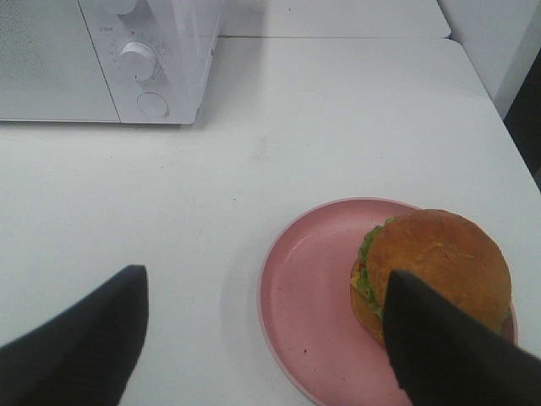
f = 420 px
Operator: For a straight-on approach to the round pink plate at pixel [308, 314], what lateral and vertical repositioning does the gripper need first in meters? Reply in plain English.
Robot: Pointing the fingers straight at the round pink plate at pixel [308, 314] calls for a shift of 0.037 m right and 0.159 m down.
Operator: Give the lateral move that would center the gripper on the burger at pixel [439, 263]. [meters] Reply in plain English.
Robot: The arm's lateral step to align the jaws with the burger at pixel [439, 263] is 0.114 m right.
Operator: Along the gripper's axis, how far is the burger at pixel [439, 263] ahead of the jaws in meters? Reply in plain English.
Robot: Ignoring sideways offset, the burger at pixel [439, 263] is ahead of the fingertips along the gripper's axis by 0.140 m.
